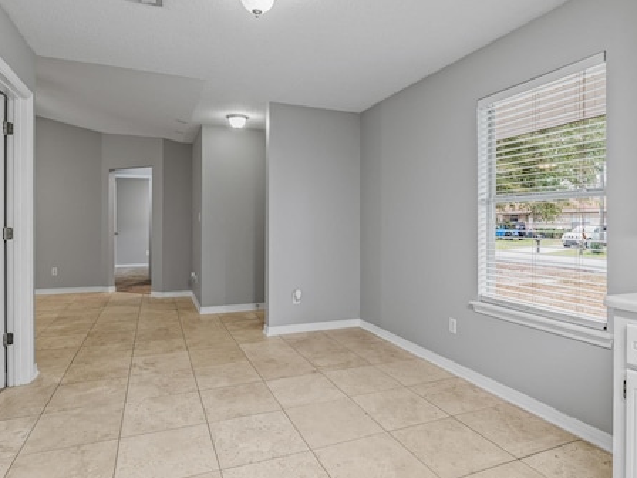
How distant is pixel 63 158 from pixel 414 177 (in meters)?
5.67

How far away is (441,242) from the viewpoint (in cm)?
343

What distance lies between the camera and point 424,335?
366 centimetres

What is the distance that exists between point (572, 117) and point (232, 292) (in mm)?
4339

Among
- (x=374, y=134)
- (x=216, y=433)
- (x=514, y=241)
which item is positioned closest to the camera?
(x=216, y=433)

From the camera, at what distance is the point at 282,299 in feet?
14.7

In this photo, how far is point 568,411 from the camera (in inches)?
94.6

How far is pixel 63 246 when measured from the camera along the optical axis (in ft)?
21.6

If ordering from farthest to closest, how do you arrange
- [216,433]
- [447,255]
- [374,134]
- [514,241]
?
[374,134] > [447,255] > [514,241] > [216,433]

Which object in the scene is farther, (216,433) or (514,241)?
(514,241)

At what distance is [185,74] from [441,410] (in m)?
3.32

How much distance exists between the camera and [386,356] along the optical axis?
3726mm

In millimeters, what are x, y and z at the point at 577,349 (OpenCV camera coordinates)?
(1439, 607, 2338)

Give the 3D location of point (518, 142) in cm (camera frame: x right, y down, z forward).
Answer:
(134, -65, 276)

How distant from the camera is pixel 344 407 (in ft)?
8.88

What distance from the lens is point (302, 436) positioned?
2349 millimetres

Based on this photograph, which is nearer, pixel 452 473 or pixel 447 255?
pixel 452 473

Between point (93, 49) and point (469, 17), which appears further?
point (93, 49)

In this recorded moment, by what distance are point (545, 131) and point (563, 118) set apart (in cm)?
14

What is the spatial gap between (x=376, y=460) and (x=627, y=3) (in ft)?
8.53

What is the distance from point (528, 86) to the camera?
2601mm

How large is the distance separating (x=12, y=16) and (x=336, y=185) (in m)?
3.12

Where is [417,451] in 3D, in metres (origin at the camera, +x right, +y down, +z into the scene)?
(0.51, 1.09, 2.19)
